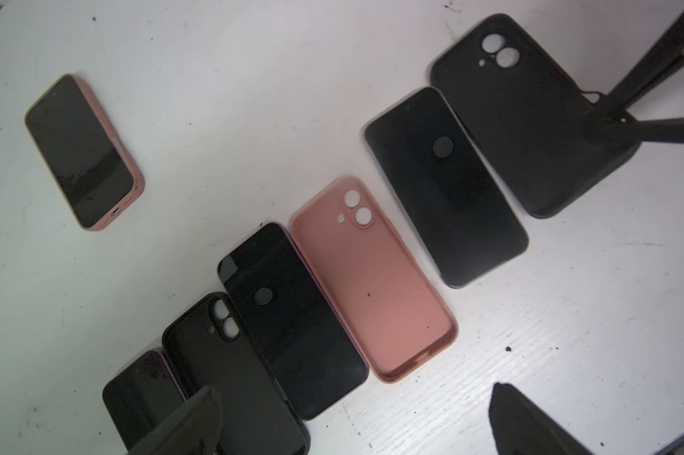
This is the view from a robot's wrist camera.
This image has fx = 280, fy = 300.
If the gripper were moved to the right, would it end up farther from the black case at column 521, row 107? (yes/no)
no
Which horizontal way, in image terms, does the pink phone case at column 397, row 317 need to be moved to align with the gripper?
left
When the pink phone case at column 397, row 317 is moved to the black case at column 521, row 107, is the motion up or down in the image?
up
